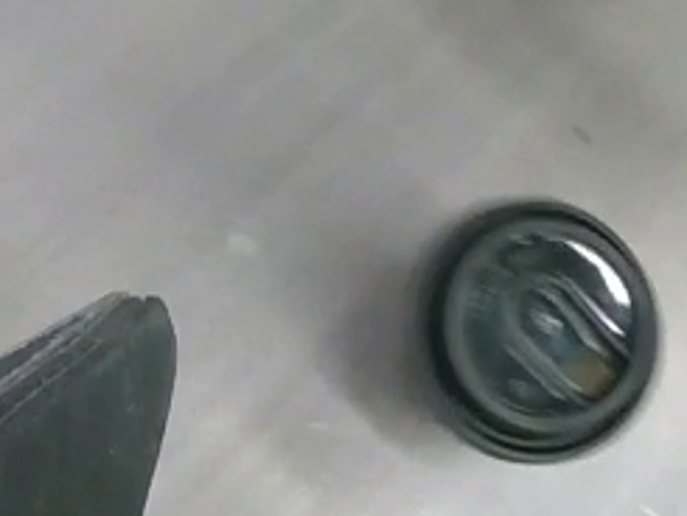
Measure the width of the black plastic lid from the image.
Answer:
approximately 8.0 cm
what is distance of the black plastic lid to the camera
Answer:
approximately 36.6 cm
